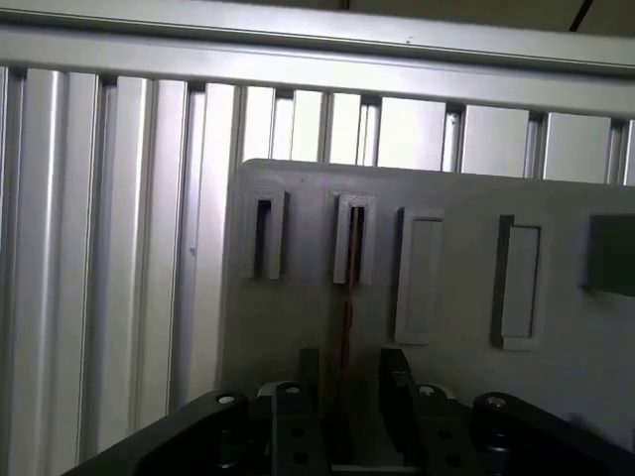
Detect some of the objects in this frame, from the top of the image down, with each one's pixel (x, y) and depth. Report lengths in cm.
dark green block: [610, 256], 16.1 cm
gray plastic board: [477, 279], 17.4 cm

